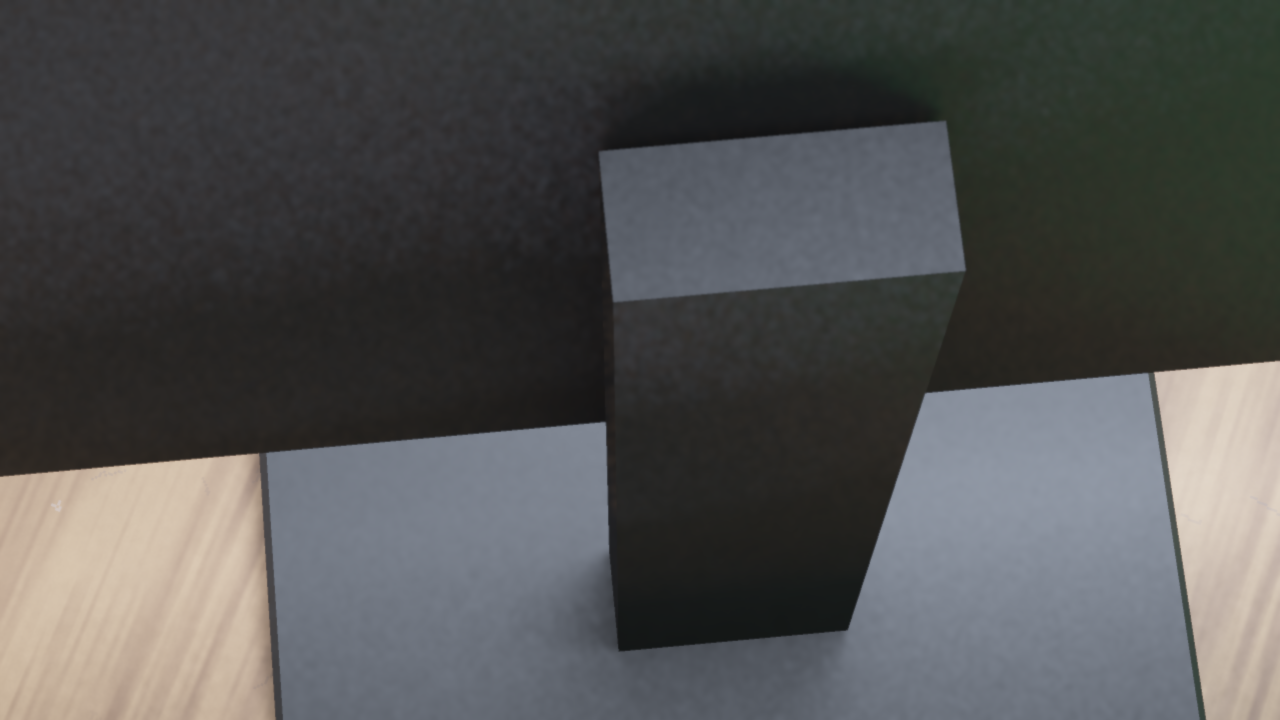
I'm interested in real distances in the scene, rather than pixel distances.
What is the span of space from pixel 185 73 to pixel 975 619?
0.34 metres

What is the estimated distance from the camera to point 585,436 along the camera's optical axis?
2.477 ft

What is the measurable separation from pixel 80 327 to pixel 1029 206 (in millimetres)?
169

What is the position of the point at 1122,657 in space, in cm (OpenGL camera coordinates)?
(11.5, -7.1, -74.0)

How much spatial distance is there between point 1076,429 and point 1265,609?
6.3cm

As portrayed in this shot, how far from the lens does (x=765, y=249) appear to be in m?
0.48

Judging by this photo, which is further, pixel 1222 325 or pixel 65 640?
pixel 65 640

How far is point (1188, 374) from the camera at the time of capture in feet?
2.53

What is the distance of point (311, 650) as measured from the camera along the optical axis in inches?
29.11

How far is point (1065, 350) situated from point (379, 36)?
0.743ft

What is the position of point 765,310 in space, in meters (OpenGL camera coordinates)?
(0.020, 0.008, -0.493)

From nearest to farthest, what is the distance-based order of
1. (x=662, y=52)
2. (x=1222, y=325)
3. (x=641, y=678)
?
(x=662, y=52) → (x=1222, y=325) → (x=641, y=678)

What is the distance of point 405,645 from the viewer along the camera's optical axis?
740 millimetres

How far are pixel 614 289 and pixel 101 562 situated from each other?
0.31 metres

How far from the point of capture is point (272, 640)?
742 mm

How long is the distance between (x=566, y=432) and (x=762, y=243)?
0.28 meters

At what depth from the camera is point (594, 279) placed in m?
0.55

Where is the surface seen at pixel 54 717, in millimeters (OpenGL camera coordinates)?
(-140, -86, -745)

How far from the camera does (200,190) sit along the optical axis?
493mm

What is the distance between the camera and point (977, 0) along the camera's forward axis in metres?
0.45

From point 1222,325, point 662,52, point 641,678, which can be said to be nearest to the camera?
point 662,52

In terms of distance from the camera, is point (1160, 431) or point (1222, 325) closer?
point (1222, 325)
